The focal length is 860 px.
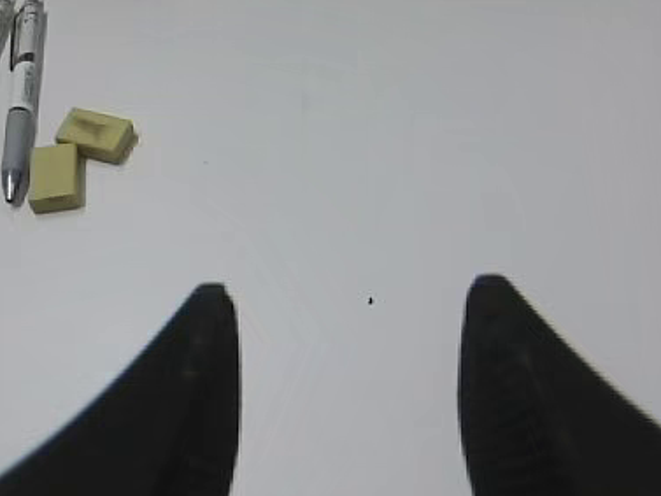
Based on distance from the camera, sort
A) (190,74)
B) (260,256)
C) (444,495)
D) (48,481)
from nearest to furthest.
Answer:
(48,481), (444,495), (260,256), (190,74)

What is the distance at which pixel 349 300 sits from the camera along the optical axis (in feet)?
1.179

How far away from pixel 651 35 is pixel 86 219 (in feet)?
0.968

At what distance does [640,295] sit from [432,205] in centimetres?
9.5

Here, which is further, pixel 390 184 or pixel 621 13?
pixel 621 13

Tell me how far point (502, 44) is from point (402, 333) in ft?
0.572

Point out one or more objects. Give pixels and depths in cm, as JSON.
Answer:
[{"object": "erasers", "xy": [56, 177], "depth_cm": 38.5}]

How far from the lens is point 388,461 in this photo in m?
0.325

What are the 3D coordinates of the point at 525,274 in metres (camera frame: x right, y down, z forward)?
(0.082, 0.011, 0.363)

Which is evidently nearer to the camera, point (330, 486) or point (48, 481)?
point (48, 481)

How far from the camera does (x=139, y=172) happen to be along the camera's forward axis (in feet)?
1.308

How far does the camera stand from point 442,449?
0.326 meters

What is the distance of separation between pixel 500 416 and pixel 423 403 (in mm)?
239

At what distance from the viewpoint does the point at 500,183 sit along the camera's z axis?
389 millimetres

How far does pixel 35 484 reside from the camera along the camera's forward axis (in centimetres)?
7.5

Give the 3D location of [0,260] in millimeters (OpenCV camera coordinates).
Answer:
(-140, 5, 376)

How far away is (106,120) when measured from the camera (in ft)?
1.319

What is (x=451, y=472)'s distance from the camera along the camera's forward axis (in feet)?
1.055
